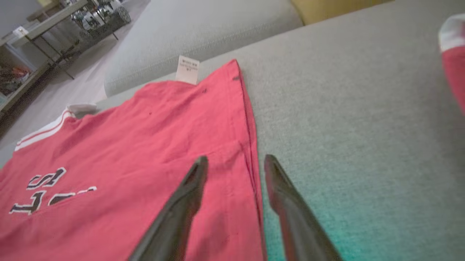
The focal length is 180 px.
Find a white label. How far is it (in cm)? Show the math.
Location: (187, 65)
Opposite edges: (185, 81), (190, 58)
Apparent span = sqrt((190 - 185)^2 + (81 - 58)^2) = 24 px
True span ≈ 3.0 cm
Depth = focal length * true span / apparent span = 180 * 3.0 / 24 = 22.5 cm
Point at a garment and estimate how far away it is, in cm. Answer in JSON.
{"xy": [102, 169], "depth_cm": 18.2}
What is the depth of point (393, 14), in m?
0.213
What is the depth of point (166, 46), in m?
0.453
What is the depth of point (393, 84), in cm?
14.7
